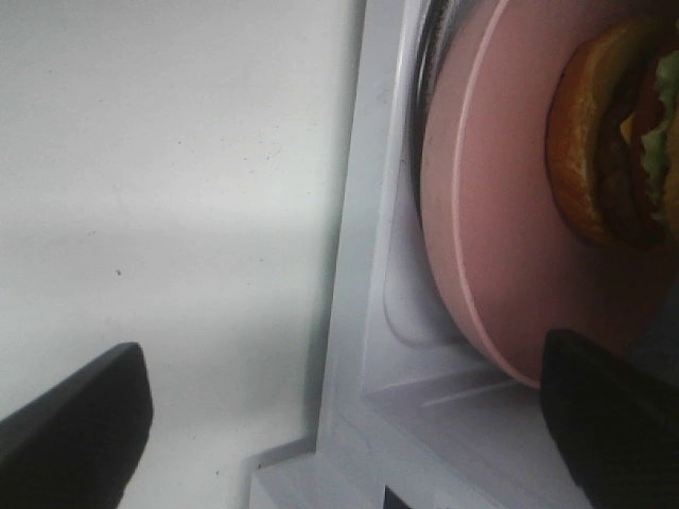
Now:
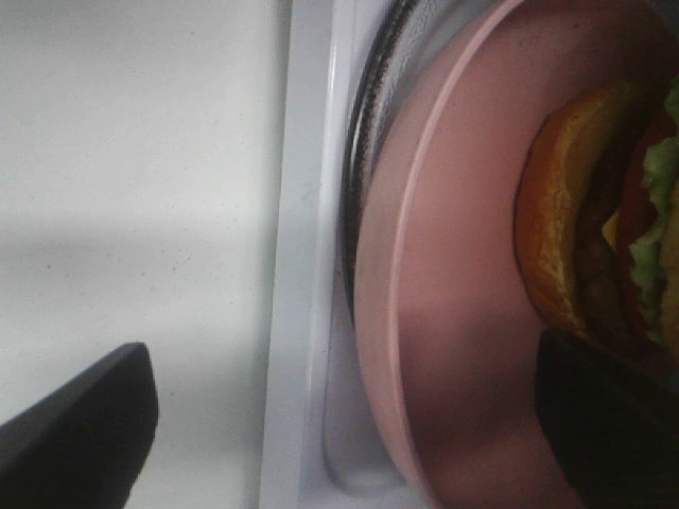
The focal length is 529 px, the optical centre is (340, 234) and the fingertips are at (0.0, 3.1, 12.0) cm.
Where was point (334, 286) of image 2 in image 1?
[399, 169]
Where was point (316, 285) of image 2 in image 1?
[386, 166]
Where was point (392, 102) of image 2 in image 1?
[455, 19]
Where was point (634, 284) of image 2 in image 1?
[644, 170]
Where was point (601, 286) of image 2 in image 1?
[616, 177]
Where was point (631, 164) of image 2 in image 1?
[646, 75]
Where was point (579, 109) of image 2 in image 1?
[606, 35]
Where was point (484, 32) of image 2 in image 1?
out of view
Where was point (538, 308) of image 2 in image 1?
[563, 211]
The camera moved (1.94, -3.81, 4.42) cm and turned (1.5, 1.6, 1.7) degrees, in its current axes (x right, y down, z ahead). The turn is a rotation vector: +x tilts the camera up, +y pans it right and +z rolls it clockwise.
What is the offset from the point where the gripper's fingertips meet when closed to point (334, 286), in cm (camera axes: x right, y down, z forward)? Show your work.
Same point in image 1: (399, 169)
Lens distortion: small
With the camera's turn undone = (399, 169) rotated by (-1.5, -1.6, -1.7) degrees = (382, 182)
Disparity in y = 182 - 286 = -104 px
Pixels from centre = 182 - 234 = -52 px
Depth = (focal length * move down - pixels from centre * move ahead) / disparity = (529 * (-3.81) - (-52) * 4.42) / (-104) = (-2015.49 - (-229.84)) / (-104) = -1785.65 / (-104) = 17.2 cm
Right of the camera = (x - centre x) * depth / focal length = (334 - 340) * 17.2 / 529 = -0.2 cm
Down from the camera = (y - centre y) * depth / focal length = (286 - 234) * 17.2 / 529 = 1.7 cm
From the fingertips = (right, down, depth) - fingertips = (-0.2, 1.7, 17.2) - (0.0, 3.1, 12.0) = (-0.2, -1.4, 5.2) cm
Between the fingers? no
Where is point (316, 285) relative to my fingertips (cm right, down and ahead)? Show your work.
Same point in image 1: (386, 166)
Lens distortion: small
With the camera's turn undone = (386, 166) rotated by (-1.5, -1.6, -1.7) degrees = (369, 179)
Disparity in y = 179 - 285 = -106 px
Pixels from centre = 179 - 234 = -55 px
Depth = (focal length * move down - pixels from centre * move ahead) / disparity = (529 * (-3.81) - (-55) * 4.42) / (-106) = (-2015.49 - (-243.1)) / (-106) = -1772.39 / (-106) = 16.7 cm
Right of the camera = (x - centre x) * depth / focal length = (316 - 340) * 16.7 / 529 = -0.8 cm
Down from the camera = (y - centre y) * depth / focal length = (285 - 234) * 16.7 / 529 = 1.6 cm
From the fingertips = (right, down, depth) - fingertips = (-0.8, 1.6, 16.7) - (0.0, 3.1, 12.0) = (-0.8, -1.5, 4.7) cm
Between the fingers? no
